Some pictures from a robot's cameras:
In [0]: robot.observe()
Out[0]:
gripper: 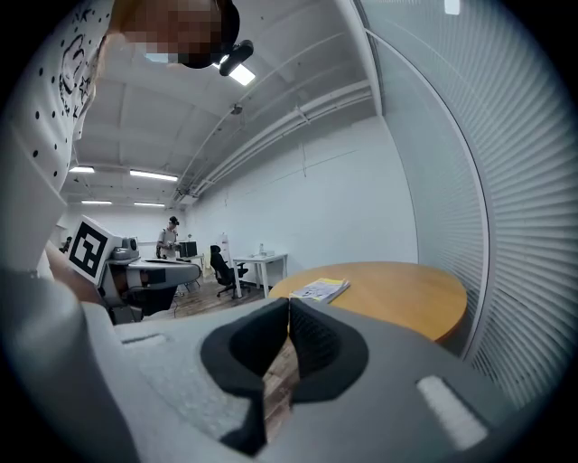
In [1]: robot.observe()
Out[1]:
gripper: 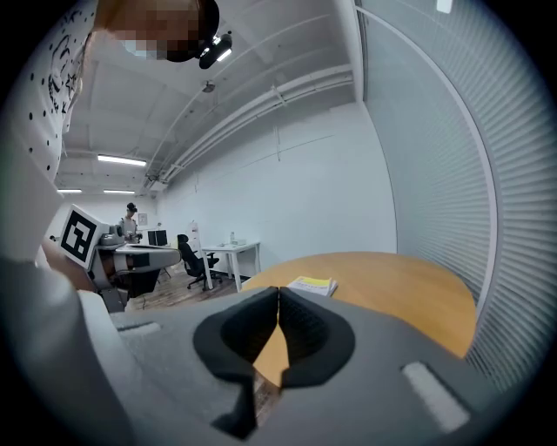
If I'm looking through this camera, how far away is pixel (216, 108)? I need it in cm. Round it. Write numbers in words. One hundred ninety-nine centimetres
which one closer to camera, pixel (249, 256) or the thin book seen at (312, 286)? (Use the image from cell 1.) The thin book seen at (312, 286)
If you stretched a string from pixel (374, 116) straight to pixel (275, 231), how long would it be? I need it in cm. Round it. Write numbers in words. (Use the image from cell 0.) Two hundred sixty-two centimetres
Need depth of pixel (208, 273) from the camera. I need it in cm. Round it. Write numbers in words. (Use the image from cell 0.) Two hundred twenty-nine centimetres
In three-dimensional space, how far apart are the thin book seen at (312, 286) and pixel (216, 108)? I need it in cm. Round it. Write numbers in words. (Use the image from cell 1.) Three hundred twenty-six centimetres
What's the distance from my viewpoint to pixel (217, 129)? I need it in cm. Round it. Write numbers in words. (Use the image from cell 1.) One hundred ninety-four centimetres
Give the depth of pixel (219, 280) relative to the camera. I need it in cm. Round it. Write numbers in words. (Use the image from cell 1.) Two hundred fifty-two centimetres
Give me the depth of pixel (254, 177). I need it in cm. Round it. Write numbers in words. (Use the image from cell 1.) Two hundred twenty-six centimetres
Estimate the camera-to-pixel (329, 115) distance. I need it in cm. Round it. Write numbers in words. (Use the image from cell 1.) One hundred sixty centimetres
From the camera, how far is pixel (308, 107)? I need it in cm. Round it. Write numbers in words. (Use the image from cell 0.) One hundred fifty-two centimetres
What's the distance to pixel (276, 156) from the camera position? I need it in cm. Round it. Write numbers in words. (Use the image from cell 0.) Two hundred sixty-three centimetres
